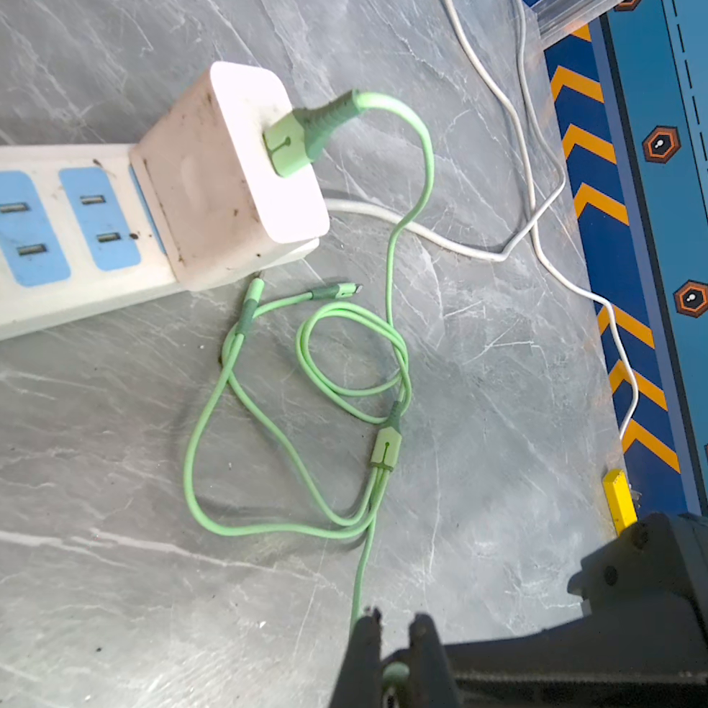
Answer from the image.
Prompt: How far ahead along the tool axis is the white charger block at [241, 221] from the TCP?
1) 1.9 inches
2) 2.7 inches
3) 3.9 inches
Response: 3

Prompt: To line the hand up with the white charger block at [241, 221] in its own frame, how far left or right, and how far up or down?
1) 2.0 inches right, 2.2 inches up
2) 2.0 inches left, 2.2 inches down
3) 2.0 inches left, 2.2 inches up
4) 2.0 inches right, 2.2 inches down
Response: 3

